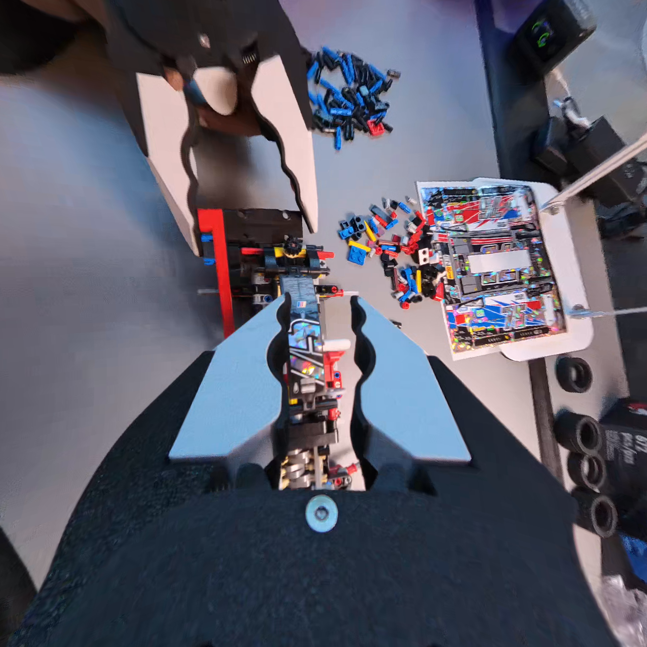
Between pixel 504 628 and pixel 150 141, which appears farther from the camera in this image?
pixel 150 141

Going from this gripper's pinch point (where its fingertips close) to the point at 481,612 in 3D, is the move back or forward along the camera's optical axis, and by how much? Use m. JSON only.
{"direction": "back", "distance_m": 0.114}

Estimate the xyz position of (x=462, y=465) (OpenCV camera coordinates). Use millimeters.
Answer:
(32, 32, 62)

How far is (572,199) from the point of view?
0.392 meters

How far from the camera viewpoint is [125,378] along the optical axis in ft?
0.665

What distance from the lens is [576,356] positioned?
348 mm

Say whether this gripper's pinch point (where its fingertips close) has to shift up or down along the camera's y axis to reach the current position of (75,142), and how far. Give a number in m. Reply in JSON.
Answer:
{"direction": "up", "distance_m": 0.128}

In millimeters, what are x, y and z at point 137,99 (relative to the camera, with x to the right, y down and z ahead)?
(-106, -128, 154)

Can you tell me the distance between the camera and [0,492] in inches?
6.86

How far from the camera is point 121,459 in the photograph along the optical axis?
0.062m

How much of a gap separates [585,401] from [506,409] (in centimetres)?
13.0

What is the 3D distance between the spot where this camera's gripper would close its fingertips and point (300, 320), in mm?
33

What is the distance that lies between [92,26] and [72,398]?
1.009ft

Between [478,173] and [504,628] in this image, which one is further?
[478,173]

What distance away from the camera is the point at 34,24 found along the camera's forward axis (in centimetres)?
20.3

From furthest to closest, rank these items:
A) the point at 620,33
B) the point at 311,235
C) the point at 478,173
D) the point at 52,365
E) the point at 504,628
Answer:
the point at 620,33, the point at 478,173, the point at 311,235, the point at 52,365, the point at 504,628

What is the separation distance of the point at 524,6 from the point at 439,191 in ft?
1.315

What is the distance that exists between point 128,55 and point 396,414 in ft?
0.736

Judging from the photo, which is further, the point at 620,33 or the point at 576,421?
the point at 620,33

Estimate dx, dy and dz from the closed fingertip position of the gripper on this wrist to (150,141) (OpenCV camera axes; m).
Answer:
(-0.104, -0.094, 0.010)

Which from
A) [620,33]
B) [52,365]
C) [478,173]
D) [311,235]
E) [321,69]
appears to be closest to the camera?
[52,365]

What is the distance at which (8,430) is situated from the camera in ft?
0.589

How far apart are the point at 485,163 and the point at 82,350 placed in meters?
0.468

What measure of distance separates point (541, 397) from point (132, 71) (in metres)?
0.460

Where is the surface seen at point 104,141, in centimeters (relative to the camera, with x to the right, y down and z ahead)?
(-17.8, -14.8, 22.0)

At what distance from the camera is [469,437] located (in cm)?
6.7

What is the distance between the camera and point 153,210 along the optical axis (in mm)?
224
